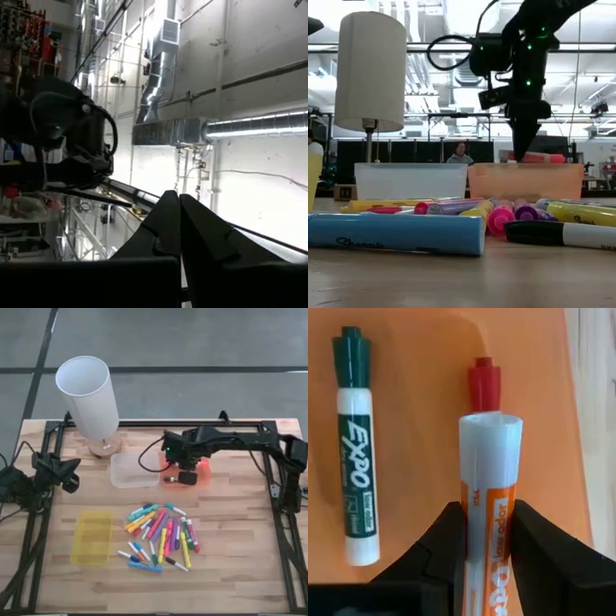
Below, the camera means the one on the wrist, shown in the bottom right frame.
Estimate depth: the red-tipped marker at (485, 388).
16.7 cm.

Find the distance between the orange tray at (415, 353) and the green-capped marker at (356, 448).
6.1 cm.

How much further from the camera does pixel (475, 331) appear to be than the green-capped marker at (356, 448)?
2.3 cm.

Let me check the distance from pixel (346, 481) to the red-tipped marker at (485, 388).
8.6 cm.

